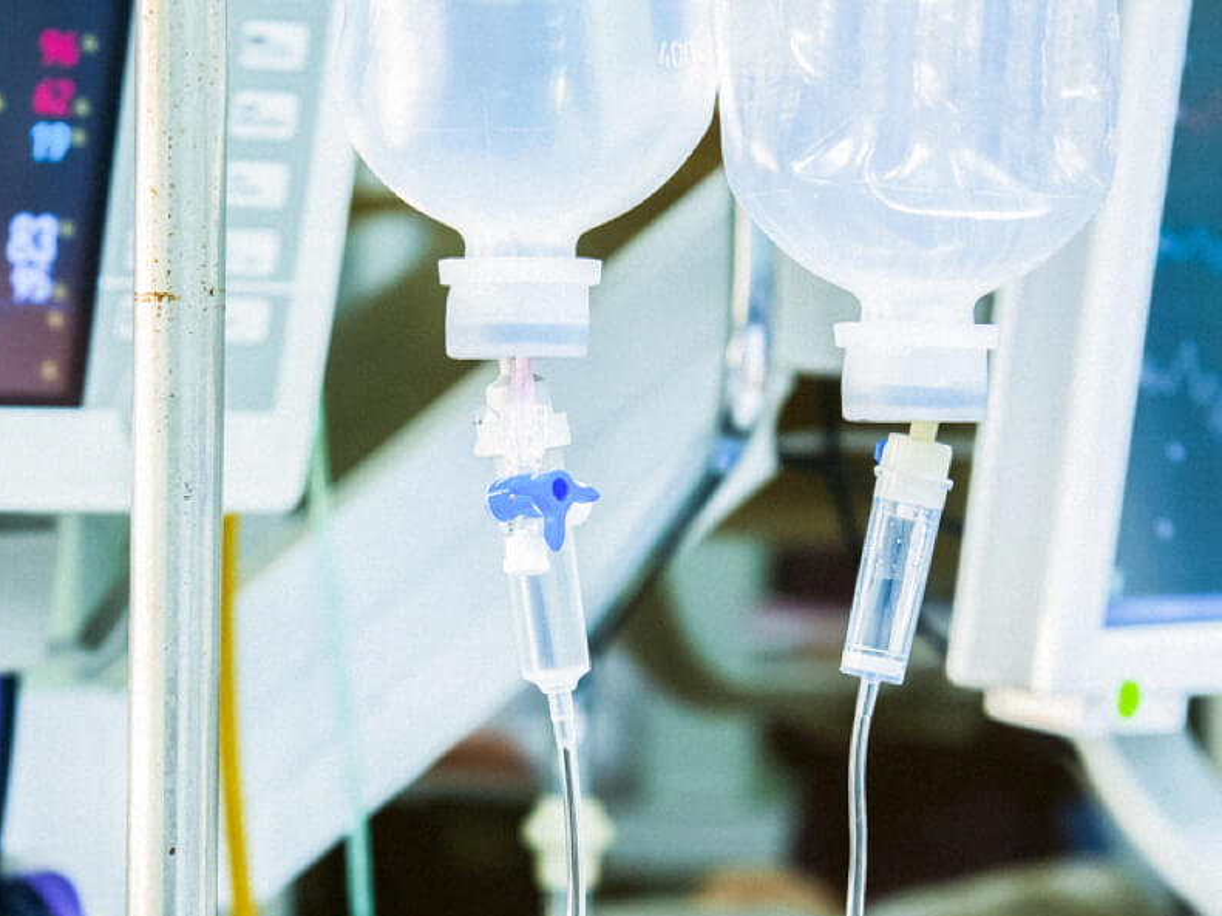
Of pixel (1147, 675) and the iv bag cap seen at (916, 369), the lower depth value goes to the iv bag cap seen at (916, 369).
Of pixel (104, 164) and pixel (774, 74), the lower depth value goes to pixel (774, 74).
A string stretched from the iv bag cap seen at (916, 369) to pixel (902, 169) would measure 8.6 cm.
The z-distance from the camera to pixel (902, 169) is 83.6 cm.
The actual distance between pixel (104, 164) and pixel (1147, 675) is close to 39.0 cm.
